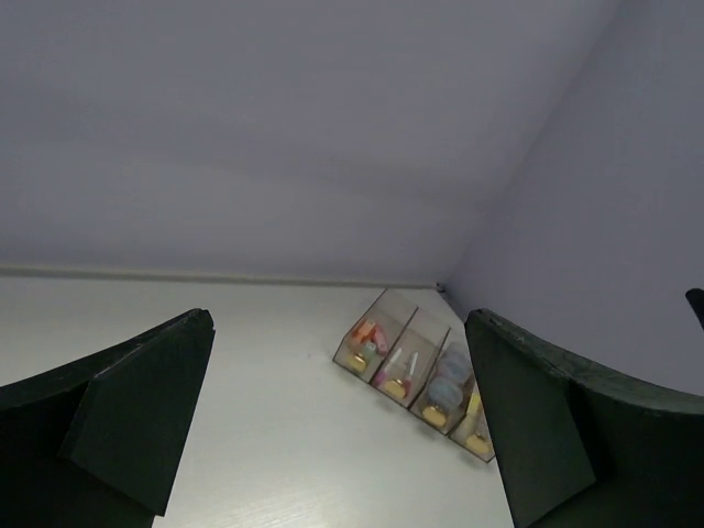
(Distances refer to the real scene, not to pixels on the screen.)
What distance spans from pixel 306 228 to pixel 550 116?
605 mm

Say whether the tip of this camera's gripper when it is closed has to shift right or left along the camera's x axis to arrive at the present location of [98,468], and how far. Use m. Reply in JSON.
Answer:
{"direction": "left", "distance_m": 0.046}

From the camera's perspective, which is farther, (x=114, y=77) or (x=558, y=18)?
(x=558, y=18)

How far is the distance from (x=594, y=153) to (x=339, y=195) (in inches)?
20.83

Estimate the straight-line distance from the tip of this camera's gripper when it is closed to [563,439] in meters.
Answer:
0.08

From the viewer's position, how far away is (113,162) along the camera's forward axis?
2.111 ft

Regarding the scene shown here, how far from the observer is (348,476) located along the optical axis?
592mm

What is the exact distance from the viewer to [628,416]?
0.06 m

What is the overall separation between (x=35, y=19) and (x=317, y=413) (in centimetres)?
62.8

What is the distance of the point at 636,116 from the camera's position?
81.1 centimetres

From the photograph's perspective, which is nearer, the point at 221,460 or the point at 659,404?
the point at 659,404

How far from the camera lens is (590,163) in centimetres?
88.0

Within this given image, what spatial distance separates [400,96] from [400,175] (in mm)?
167

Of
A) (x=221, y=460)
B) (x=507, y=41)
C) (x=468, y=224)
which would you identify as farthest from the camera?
(x=468, y=224)

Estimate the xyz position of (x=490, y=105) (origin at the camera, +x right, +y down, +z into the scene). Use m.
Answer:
(0.275, -0.337, 0.874)

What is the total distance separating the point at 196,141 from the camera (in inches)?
26.57

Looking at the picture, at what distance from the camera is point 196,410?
58.0 centimetres

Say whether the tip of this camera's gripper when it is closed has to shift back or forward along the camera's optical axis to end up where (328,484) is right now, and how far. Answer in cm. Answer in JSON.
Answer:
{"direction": "forward", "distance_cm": 42.1}

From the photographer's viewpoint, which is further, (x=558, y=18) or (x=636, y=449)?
(x=558, y=18)

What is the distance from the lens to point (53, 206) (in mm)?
646

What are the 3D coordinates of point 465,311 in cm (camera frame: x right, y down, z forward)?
(28.8, 10.9, 112.3)

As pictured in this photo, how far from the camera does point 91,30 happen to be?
0.53 metres

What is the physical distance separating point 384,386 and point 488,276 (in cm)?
48.0

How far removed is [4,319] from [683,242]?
1.06m

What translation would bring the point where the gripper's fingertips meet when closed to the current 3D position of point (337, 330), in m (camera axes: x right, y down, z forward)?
(-0.030, 0.101, 0.689)

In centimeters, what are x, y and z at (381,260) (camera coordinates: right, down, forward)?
(6.2, -2.4, 103.4)

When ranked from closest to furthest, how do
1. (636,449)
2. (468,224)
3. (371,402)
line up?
1. (636,449)
2. (371,402)
3. (468,224)
